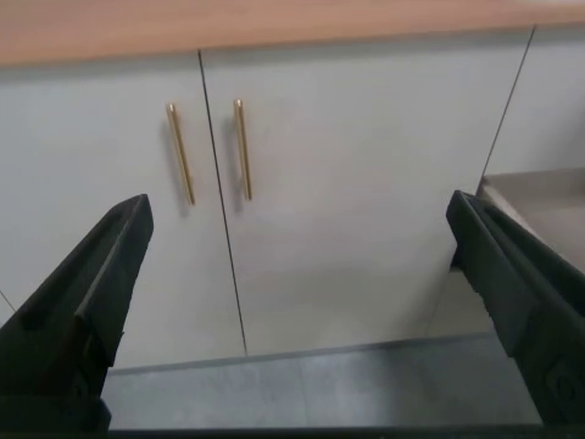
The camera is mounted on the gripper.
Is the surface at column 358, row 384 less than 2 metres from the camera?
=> yes
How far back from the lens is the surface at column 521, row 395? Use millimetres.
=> I'd say 918 millimetres.
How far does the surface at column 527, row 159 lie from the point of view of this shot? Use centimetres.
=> The depth is 62.4 centimetres.
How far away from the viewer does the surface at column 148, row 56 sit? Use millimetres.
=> Close to 435 millimetres.
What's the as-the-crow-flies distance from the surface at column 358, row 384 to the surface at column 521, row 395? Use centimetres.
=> Somewhere around 36.2 centimetres.
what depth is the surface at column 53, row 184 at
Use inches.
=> It's about 20.4 inches away.
